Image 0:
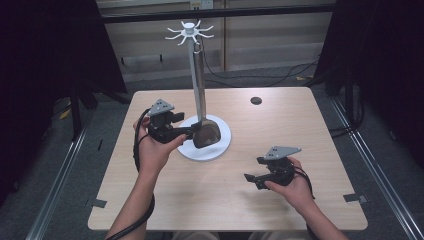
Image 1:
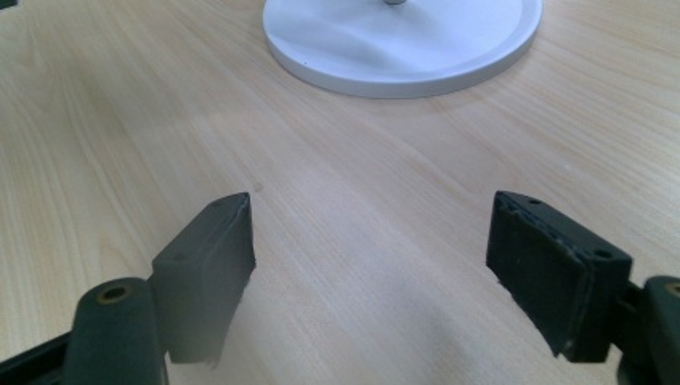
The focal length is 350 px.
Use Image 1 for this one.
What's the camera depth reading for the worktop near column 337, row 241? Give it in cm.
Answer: About 16.5 centimeters.
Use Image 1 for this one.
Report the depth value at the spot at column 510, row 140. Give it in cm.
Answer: About 19.1 centimeters.
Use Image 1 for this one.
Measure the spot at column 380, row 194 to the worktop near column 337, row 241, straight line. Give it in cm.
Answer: About 3.4 centimeters.
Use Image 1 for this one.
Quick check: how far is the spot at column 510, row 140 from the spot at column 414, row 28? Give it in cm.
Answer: About 11.0 centimeters.
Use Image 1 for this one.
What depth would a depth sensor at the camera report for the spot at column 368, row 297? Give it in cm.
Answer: About 14.9 centimeters.
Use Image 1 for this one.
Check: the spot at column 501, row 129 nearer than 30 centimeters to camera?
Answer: Yes.
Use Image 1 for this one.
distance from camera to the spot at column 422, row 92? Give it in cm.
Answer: About 21.4 centimeters.
